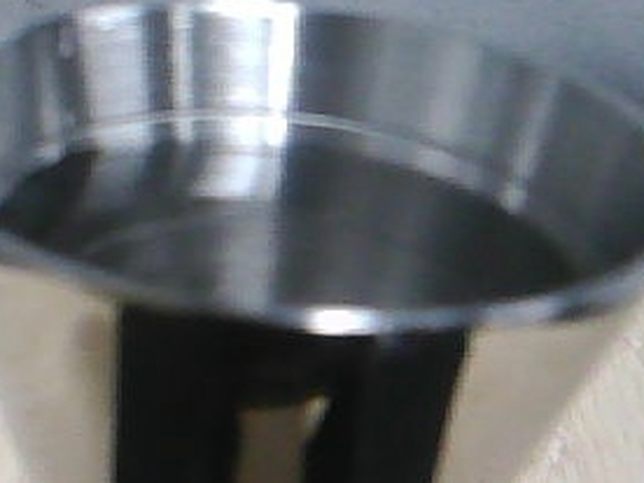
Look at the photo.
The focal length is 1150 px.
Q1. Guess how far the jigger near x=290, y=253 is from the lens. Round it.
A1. 9 cm

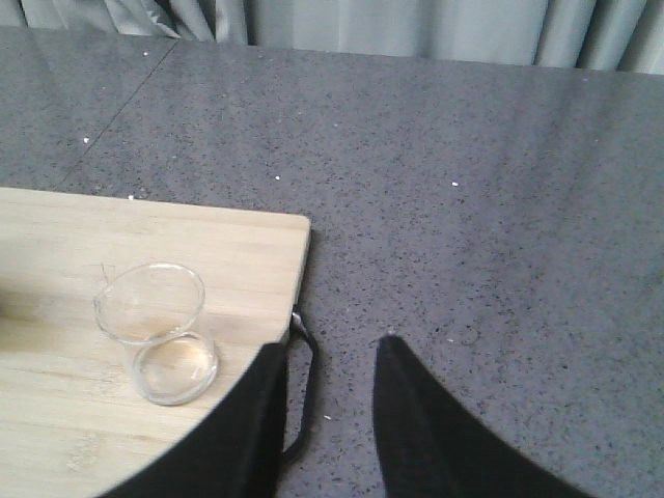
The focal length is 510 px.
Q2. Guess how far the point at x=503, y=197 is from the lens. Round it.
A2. 42 cm

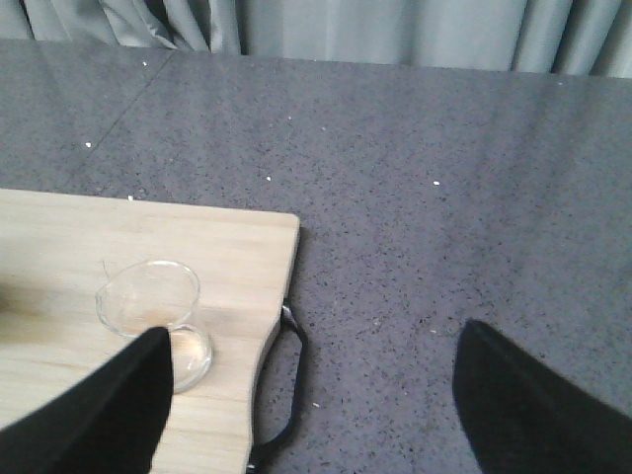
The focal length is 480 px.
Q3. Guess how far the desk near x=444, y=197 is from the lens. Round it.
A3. 42 cm

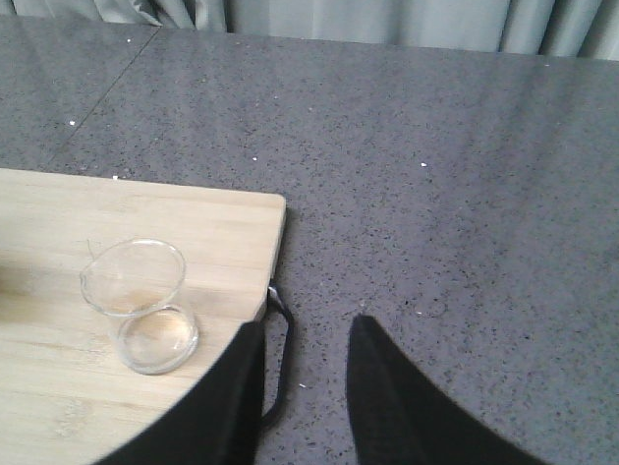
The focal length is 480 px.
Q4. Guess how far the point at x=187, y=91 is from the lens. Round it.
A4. 51 cm

